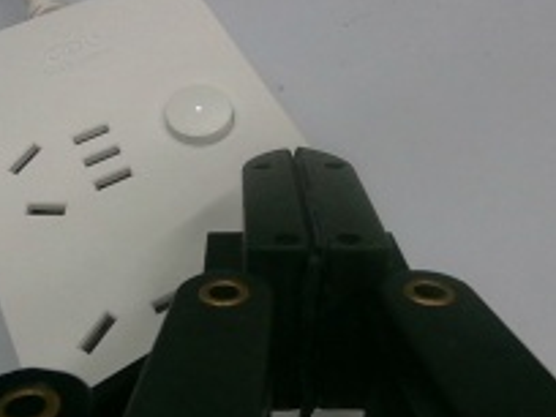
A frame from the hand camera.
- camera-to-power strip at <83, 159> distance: 119 mm
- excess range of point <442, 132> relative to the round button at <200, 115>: 48 mm
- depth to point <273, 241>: 82 mm
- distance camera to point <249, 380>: 60 mm
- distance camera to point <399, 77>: 182 mm
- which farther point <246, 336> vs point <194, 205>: point <194, 205>
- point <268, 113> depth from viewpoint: 127 mm
